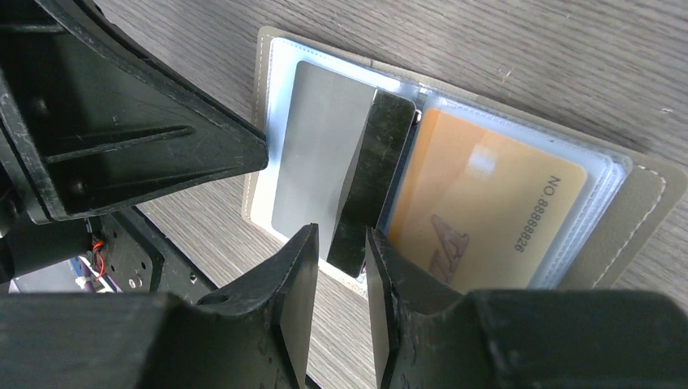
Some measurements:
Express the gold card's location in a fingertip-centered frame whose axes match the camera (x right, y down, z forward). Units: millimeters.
(50, -18, -34)
